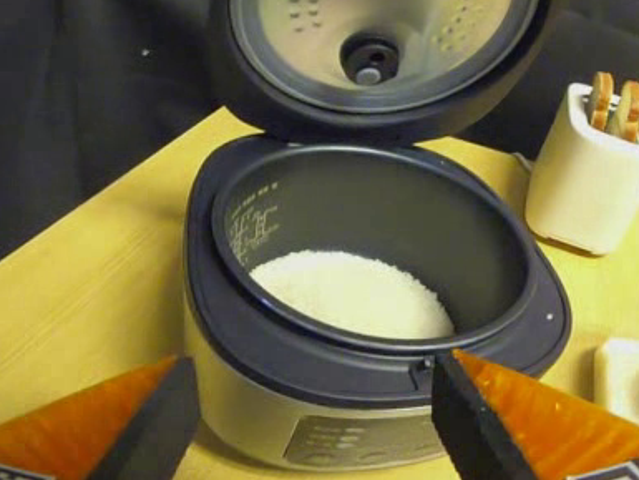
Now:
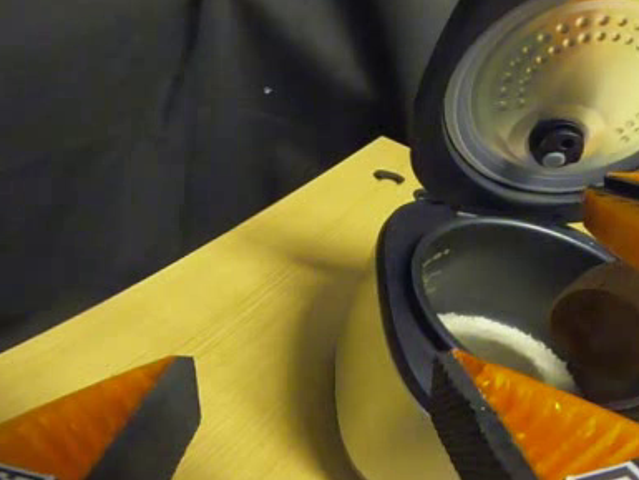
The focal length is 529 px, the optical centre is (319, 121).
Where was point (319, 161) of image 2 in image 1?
[199, 116]
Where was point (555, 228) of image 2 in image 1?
[395, 150]
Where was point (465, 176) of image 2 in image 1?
[277, 103]
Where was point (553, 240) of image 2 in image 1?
[393, 162]
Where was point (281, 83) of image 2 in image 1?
[157, 44]
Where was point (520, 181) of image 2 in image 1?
[342, 104]
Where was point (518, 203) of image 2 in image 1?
[345, 127]
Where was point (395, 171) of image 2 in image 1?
hidden
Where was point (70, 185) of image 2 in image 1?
out of view
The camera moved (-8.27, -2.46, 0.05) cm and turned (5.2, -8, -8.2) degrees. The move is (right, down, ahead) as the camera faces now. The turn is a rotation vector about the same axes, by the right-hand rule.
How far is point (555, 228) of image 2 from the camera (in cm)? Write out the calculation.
In image 1: (395, 150)
Lens distortion: too large to triangulate
Estimated depth ≈ 38.6 cm
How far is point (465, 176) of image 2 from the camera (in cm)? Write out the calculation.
In image 1: (277, 103)
Lens distortion: too large to triangulate
Estimated depth ≈ 37.7 cm
